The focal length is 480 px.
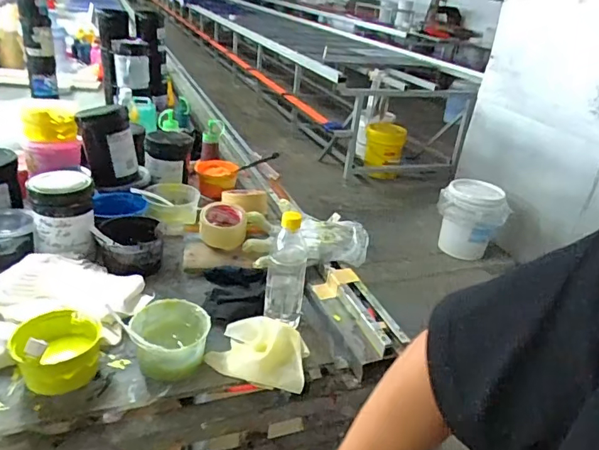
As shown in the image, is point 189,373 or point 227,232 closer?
point 189,373

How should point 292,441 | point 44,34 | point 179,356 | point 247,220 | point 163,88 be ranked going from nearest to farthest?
point 179,356
point 292,441
point 247,220
point 163,88
point 44,34

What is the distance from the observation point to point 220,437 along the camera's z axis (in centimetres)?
74.4

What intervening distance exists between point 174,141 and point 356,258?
1.856 ft

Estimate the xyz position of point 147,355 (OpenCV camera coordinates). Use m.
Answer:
(-0.218, 0.188, 0.689)

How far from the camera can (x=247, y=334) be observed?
0.789m

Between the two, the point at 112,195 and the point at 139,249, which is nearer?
the point at 139,249

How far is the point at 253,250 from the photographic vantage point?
1.002 m

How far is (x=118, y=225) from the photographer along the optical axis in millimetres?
1021

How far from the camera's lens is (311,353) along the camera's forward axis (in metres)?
0.789

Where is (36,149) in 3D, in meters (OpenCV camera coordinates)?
(-0.633, -0.182, 1.151)

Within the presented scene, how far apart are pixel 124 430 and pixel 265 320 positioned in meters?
0.261

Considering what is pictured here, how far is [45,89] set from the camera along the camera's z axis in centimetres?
217.8

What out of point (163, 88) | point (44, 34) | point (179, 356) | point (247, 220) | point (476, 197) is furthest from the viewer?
point (476, 197)

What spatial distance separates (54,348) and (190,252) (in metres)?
0.324

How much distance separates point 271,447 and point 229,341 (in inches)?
7.17

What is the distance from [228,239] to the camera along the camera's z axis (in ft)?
3.316

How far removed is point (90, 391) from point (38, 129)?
0.711m

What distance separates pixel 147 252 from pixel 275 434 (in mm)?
420

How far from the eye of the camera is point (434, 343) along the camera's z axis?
0.382 m

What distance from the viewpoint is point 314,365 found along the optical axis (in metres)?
0.777

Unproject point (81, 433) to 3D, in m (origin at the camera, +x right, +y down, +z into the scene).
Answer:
(-0.307, 0.293, 0.674)

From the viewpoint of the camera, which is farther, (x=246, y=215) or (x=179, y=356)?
(x=246, y=215)
